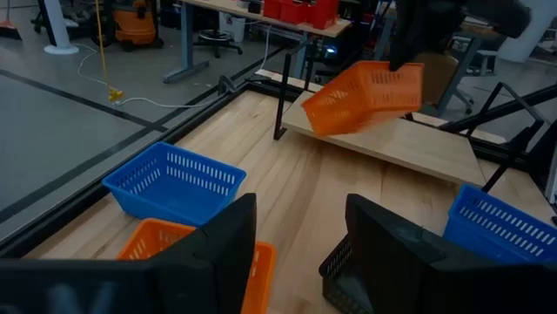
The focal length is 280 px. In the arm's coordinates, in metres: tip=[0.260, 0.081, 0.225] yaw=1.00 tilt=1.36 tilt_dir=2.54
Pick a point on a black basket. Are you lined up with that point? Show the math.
Black basket: pixel (345, 295)
Going straight down, the gripper lands: below the image
Offset right in the image ≈ 0.084 m
Offset up in the image ≈ 0.089 m
Image right, in the arm's axes = (cos(yaw), sin(yaw)) = (cos(1.00), sin(1.00)) = (0.540, 0.841)
Image up, in the arm's axes = (-sin(yaw), cos(yaw)) = (-0.841, 0.540)
Move = offset right × image right + offset up × image up = 0.084 × (0.540, 0.841) + 0.089 × (-0.841, 0.540) = (-0.029, 0.119) m
New position = tip + move = (0.260, 0.081) + (-0.029, 0.119) = (0.231, 0.200) m
Length of the move = √((-0.029)² + 0.119²) = 0.122 m
Lined up (within 0.02 m)? 0.122 ≥ 0.02, so no
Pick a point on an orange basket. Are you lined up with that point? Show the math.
Orange basket: pixel (370, 95)
Going straight down, the gripper lands: below the image
Offset right in the image ≈ 0.102 m
Offset up in the image ≈ 0.248 m
Image right, in the arm's axes = (cos(yaw), sin(yaw)) = (cos(1.00), sin(1.00)) = (0.540, 0.841)
Image up, in the arm's axes = (-sin(yaw), cos(yaw)) = (-0.841, 0.540)
Move = offset right × image right + offset up × image up = 0.102 × (0.540, 0.841) + 0.248 × (-0.841, 0.540) = (-0.153, 0.220) m
New position = tip + move = (0.260, 0.081) + (-0.153, 0.220) = (0.107, 0.301) m
Length of the move = √((-0.153)² + 0.220²) = 0.268 m
Lined up (within 0.02 m)? 0.268 ≥ 0.02, so no
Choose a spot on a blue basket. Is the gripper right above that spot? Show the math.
Blue basket: pixel (172, 186)
Going straight down, the gripper lands: below the image
Offset right in the image ≈ -0.149 m
Offset up in the image ≈ 0.264 m
Image right, in the arm's axes = (cos(yaw), sin(yaw)) = (cos(1.00), sin(1.00)) = (0.540, 0.841)
Image up, in the arm's axes = (-sin(yaw), cos(yaw)) = (-0.841, 0.540)
Move = offset right × image right + offset up × image up = -0.149 × (0.540, 0.841) + 0.264 × (-0.841, 0.540) = (-0.302, 0.017) m
New position = tip + move = (0.260, 0.081) + (-0.302, 0.017) = (-0.042, 0.098) m
Length of the move = √((-0.302)² + 0.017²) = 0.302 m
Lined up (within 0.02 m)? 0.302 ≥ 0.02, so no
